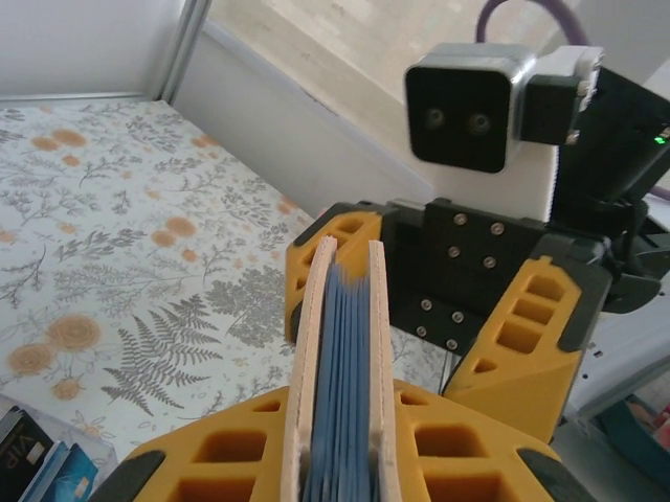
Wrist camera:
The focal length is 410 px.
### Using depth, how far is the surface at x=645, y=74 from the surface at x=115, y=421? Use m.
0.881 m

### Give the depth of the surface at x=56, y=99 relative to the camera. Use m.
0.619 m

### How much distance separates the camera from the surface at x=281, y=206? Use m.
0.745 m

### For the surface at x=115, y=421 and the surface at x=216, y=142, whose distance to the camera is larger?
the surface at x=216, y=142

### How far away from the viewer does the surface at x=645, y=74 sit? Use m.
0.669 m

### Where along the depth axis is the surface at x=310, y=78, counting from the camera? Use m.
0.794 m

